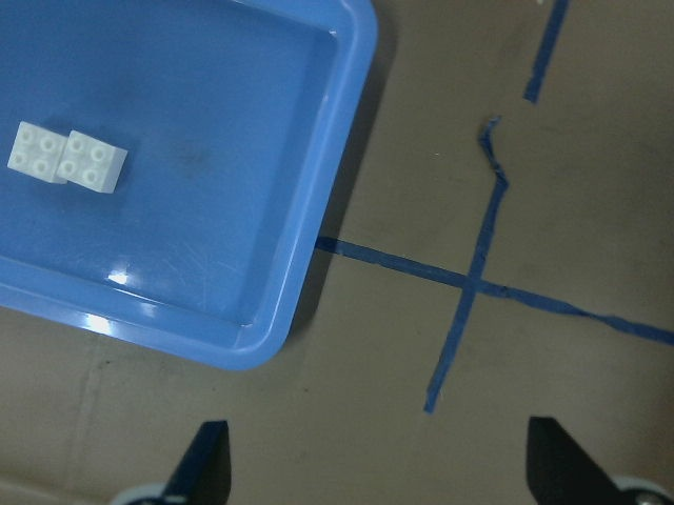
What vertical correction in the tool frame aligns the tool tip with the blue tray located at x=228, y=97 (millimeters)?
up by 149 millimeters
What vertical correction in the tool frame aligns the tool tip with the block located at x=38, y=147 (millimeters)?
up by 113 millimeters
left or right of the gripper, the blue tray located at x=228, y=97?
left
How far in the gripper's pointing direction does the blue tray located at x=228, y=97 lie beyond the fingertips (millimeters)?
approx. 193 millimeters
If the hand keeps moving straight where it points, how far until the fingertips are level with the block located at x=38, y=147 (millimeters)?
approx. 175 millimeters
